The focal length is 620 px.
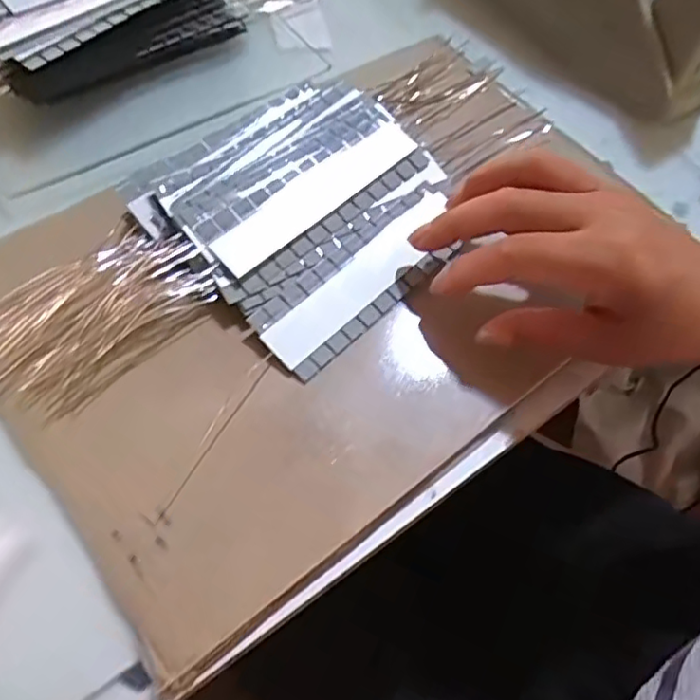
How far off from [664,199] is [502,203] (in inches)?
5.93

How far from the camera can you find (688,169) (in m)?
0.37

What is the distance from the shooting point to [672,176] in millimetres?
367

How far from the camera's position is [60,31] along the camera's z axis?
336mm

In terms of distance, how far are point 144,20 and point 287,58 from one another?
0.290 ft

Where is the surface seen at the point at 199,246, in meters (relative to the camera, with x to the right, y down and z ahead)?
(-0.070, -0.048, 0.291)

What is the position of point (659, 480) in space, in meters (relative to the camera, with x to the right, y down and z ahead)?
(0.446, 0.188, 0.897)

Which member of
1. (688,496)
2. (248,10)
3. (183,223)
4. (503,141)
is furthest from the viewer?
(688,496)

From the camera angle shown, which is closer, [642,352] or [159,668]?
[159,668]

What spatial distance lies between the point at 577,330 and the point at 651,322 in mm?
29

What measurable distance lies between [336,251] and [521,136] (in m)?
0.12

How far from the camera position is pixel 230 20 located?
381mm

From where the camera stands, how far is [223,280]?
0.957ft

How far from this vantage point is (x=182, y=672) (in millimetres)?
229

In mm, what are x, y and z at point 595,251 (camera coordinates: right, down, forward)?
(97, -39, 247)

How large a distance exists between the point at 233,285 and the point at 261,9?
23.1 centimetres

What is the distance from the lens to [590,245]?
0.816 ft

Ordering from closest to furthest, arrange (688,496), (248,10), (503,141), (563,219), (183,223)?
(563,219)
(183,223)
(503,141)
(248,10)
(688,496)

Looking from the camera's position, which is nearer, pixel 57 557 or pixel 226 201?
pixel 57 557

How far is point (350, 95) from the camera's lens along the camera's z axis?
343 millimetres

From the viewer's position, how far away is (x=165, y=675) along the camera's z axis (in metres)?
0.23

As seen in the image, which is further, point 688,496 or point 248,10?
point 688,496

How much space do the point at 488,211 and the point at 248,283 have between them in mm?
115
